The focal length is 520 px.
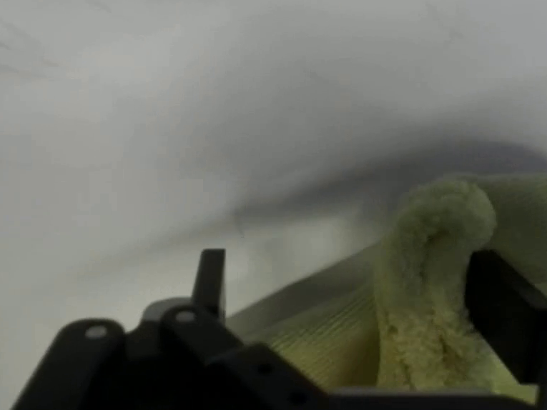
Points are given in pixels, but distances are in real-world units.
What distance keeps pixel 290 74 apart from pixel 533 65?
82 mm

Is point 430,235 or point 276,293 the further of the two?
point 276,293

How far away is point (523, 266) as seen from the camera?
173 mm

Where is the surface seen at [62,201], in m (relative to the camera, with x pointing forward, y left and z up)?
(0.205, 0.084, 0.002)

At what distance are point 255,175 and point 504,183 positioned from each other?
0.085m

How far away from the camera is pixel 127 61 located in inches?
7.55

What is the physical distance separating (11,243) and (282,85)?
0.127m

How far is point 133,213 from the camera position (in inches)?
8.03

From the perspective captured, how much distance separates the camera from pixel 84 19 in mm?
190

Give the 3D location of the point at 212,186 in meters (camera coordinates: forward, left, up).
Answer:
(0.199, 0.023, 0.007)

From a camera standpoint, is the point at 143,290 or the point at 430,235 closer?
the point at 430,235

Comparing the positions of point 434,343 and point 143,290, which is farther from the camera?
point 143,290

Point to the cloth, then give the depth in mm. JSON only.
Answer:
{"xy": [430, 283], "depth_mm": 170}

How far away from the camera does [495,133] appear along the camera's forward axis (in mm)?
186

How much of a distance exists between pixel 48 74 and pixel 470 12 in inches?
6.02

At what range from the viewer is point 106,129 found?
198mm

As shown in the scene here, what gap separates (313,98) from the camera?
18.9 cm

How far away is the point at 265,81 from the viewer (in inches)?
7.43
